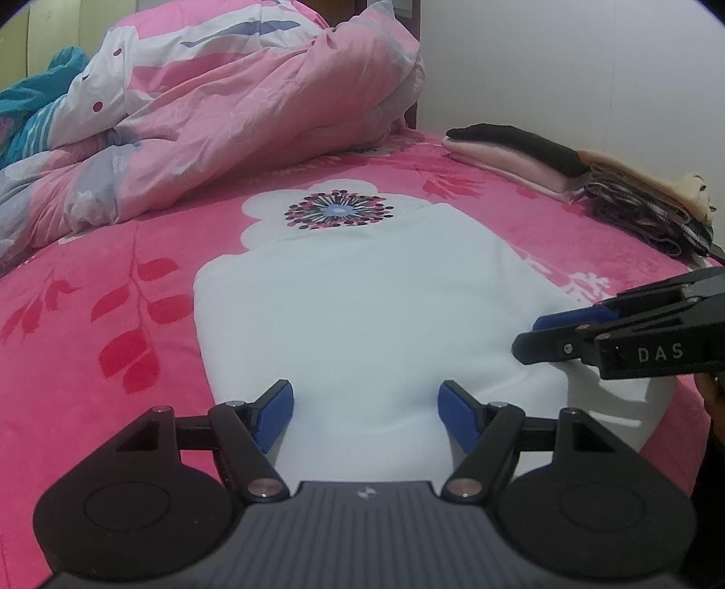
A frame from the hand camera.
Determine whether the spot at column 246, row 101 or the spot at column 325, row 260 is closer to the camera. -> the spot at column 325, row 260
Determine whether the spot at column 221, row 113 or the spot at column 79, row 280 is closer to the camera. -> the spot at column 79, row 280
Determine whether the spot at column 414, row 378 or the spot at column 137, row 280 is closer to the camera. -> the spot at column 414, row 378
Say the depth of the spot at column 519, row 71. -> 121.3 cm
